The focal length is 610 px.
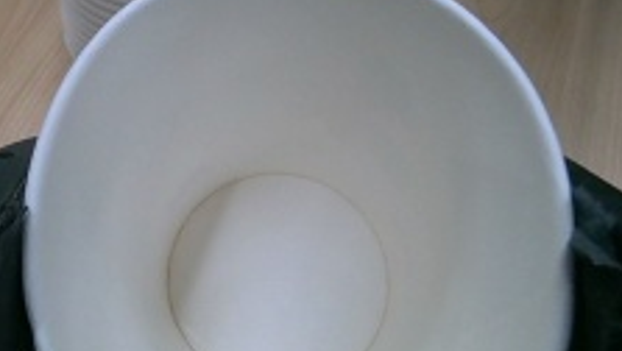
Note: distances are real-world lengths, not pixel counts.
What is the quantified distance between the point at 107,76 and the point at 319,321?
68 millimetres

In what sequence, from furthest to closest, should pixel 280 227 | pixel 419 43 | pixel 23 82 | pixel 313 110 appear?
1. pixel 23 82
2. pixel 280 227
3. pixel 313 110
4. pixel 419 43

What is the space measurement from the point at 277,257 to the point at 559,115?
0.771 ft

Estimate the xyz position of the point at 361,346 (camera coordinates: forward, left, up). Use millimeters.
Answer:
(123, -9, -34)

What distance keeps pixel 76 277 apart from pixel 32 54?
0.209 meters

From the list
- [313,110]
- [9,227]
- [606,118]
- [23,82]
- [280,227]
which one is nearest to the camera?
[9,227]

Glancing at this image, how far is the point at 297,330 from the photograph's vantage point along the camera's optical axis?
12.4 cm

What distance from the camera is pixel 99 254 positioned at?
9.0cm

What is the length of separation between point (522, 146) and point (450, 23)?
2.0cm

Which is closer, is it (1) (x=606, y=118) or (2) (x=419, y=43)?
(2) (x=419, y=43)

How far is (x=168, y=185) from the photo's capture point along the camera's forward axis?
0.375ft

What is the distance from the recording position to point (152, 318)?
0.356 ft

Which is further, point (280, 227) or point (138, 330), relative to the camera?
point (280, 227)

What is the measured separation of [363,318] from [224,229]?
3.4cm

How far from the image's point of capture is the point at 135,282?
0.104 meters

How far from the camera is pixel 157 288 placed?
0.387 ft

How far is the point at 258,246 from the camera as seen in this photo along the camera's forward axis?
13.1 centimetres

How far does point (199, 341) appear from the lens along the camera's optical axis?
12.3 cm

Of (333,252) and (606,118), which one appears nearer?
(333,252)

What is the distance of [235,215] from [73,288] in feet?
0.180

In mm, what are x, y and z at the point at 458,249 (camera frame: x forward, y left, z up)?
(100, -23, -12)

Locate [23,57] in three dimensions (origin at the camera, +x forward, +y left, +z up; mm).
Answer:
(255, 129, 54)

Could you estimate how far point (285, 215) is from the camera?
5.27 inches
